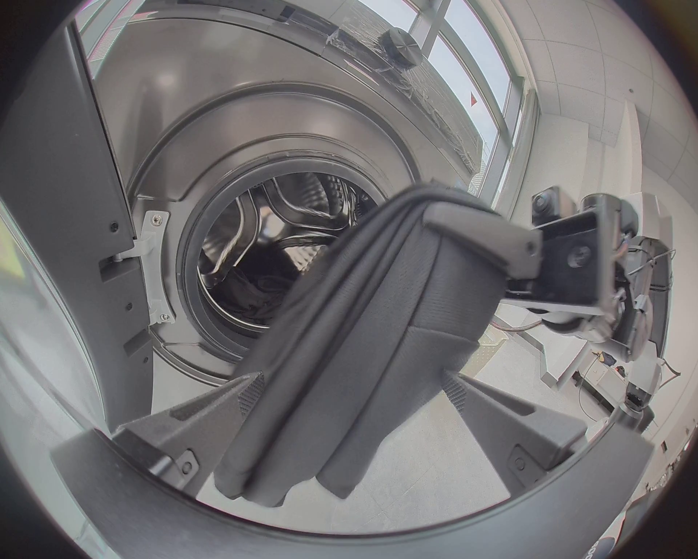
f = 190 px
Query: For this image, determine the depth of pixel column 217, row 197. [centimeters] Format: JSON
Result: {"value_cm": 14.6}
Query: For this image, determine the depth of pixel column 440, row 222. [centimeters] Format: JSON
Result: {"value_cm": 8.9}
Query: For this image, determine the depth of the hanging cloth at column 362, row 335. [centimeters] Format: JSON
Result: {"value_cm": 9.6}
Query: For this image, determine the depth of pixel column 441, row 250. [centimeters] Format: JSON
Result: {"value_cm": 9.1}
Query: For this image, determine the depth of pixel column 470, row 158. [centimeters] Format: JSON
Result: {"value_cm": 27.9}
